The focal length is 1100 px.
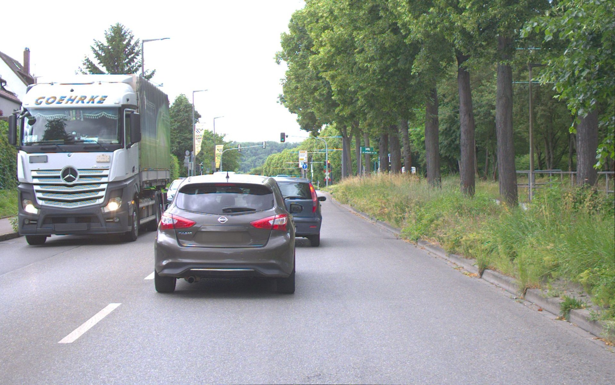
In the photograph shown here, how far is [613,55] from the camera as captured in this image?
44.8ft

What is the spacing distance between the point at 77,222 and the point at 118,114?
261 cm

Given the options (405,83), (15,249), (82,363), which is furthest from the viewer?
(405,83)

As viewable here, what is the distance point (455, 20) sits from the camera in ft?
76.8

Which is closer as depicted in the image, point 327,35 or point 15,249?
point 15,249

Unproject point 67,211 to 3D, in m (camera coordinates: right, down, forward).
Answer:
(-5.41, 0.52, 24.91)

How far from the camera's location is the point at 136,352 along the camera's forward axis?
9355 mm

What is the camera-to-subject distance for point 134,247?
23.1m

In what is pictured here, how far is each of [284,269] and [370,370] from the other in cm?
448

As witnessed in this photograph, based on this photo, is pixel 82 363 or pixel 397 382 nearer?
pixel 397 382

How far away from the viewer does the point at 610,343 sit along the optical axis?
10346mm

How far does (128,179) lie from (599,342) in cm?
1606

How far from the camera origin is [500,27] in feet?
78.3

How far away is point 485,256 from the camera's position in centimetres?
1676

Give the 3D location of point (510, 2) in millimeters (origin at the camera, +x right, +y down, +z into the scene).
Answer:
(3700, -3329, 19780)

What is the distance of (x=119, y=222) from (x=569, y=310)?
48.9ft

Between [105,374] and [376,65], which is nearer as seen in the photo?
[105,374]

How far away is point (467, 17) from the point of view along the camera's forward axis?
20388mm

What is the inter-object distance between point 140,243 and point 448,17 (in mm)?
8545

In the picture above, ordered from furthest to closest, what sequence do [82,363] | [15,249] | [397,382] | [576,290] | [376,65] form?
[376,65], [15,249], [576,290], [82,363], [397,382]

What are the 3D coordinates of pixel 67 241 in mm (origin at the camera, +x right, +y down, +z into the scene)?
(-5655, 1243, 26053)

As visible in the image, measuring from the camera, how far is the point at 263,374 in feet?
27.6

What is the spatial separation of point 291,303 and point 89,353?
13.5 feet
